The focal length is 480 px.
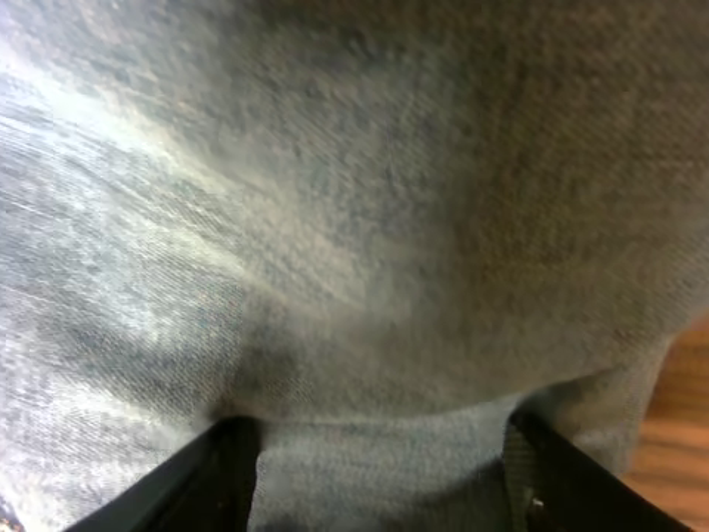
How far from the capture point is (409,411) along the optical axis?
0.091 m

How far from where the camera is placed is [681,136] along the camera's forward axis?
0.068 metres

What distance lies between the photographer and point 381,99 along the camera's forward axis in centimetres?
7.2

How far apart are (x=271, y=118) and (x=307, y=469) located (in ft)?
0.225

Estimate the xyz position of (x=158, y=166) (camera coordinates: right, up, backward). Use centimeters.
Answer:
(-3.3, 1.7, -8.4)

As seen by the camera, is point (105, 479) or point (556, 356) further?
point (105, 479)

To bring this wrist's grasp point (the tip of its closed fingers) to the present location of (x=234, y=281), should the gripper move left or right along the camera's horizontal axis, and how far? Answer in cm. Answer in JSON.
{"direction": "left", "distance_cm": 2.7}

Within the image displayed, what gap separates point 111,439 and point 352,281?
0.064m

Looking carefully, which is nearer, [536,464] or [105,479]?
[536,464]

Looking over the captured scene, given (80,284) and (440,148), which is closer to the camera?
(440,148)

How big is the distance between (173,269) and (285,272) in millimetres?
22

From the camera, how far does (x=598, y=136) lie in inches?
2.75

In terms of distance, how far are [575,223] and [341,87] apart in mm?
42

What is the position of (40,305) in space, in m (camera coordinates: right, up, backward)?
(-0.062, -0.008, -0.098)

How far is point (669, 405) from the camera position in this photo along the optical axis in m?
0.088

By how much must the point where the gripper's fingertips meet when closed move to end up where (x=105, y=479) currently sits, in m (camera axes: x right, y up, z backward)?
(-0.059, -0.012, -0.012)

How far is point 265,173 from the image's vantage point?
78mm

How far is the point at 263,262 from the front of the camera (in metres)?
0.085

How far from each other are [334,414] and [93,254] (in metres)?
0.055

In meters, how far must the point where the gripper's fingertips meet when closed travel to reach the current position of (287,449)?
0.019

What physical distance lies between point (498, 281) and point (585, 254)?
1.5cm

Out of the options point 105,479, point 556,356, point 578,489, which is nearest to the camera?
point 578,489

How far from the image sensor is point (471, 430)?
0.091 m

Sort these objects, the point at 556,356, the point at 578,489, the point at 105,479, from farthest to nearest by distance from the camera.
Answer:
1. the point at 105,479
2. the point at 556,356
3. the point at 578,489

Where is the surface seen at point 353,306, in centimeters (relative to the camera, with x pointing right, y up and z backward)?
(0.0, -0.7, -8.3)

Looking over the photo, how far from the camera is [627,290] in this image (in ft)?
0.253
